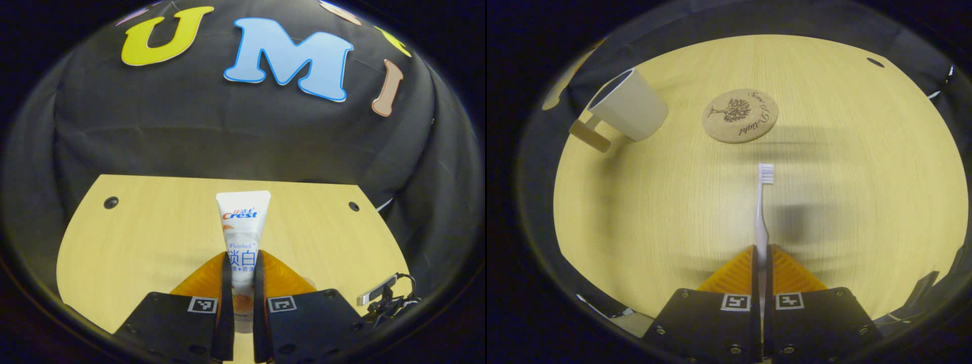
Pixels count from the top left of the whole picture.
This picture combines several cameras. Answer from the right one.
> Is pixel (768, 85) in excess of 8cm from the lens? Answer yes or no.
Yes
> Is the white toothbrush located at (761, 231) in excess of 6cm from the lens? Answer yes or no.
Yes
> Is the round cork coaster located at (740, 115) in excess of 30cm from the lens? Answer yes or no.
No
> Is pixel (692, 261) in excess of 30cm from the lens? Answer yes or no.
No
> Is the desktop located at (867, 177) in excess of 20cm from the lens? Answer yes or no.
No
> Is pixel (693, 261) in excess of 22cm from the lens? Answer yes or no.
No
